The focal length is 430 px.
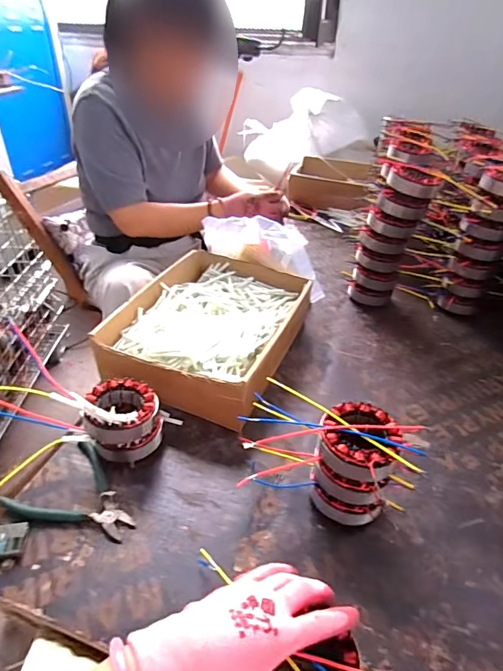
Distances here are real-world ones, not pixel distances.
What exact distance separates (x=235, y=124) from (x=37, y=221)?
1.14 metres

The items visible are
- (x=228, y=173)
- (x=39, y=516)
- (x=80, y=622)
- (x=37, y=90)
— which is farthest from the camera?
(x=37, y=90)

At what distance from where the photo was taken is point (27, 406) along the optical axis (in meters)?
1.23

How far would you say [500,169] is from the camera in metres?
0.72

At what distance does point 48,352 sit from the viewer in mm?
1404

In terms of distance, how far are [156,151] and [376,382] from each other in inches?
26.94

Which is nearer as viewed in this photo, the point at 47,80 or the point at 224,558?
the point at 224,558

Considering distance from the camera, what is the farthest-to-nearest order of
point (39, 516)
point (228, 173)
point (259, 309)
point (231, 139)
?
point (231, 139)
point (228, 173)
point (259, 309)
point (39, 516)

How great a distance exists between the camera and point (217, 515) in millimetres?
491

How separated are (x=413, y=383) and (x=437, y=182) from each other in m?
0.33

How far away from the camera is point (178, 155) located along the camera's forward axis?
3.297 feet

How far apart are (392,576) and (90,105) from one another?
0.93 meters

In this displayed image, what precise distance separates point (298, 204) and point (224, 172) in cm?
22.4

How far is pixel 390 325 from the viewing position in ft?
2.70

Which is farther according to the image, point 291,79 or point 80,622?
point 291,79

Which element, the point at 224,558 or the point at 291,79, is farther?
the point at 291,79

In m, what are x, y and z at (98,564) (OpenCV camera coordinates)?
(-0.157, 0.235, 0.438)

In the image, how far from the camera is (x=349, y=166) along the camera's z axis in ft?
4.44

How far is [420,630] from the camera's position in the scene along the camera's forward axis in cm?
40.6

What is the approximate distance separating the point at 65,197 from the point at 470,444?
1132 millimetres

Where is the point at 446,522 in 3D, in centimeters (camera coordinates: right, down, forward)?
(22.6, 21.7, 49.5)

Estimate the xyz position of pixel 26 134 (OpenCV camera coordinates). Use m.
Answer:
(-0.931, -0.834, 1.768)

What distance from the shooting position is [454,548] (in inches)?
18.61
